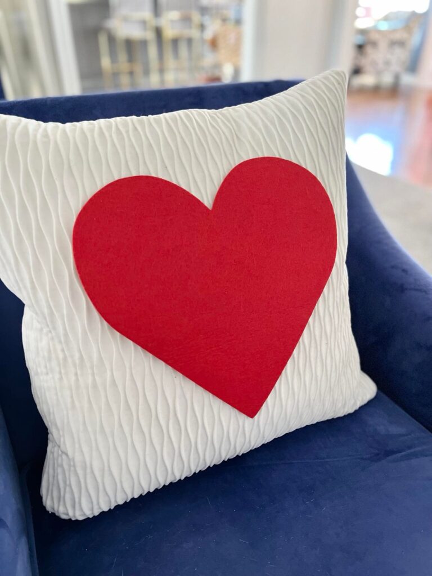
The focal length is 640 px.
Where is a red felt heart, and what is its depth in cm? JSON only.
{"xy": [211, 270], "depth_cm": 81.5}
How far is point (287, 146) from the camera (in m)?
0.831
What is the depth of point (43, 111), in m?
0.861
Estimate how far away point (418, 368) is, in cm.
85.8
